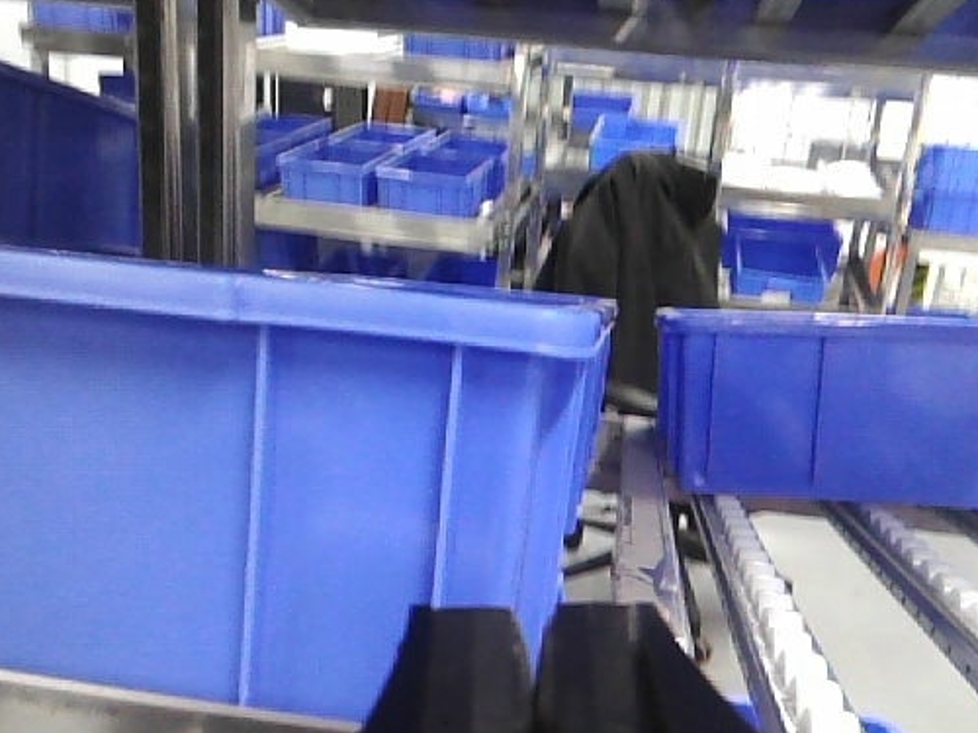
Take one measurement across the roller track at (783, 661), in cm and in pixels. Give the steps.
Physical span ≈ 4.4 cm
Edges: (747, 681), (816, 644)
Apparent span = √((816 − 747)² + (681 − 644)²) = 78 px
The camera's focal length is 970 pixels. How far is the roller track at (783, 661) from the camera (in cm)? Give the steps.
Distance = focal length × physical span / apparent span = 970 × 4.4 / 78 = 54.7 cm
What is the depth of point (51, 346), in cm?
32.8
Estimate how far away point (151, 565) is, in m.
0.347
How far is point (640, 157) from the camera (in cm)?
205.8
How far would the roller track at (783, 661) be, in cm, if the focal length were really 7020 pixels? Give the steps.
Distance = focal length × physical span / apparent span = 7020 × 4.4 / 78 = 396.0 cm
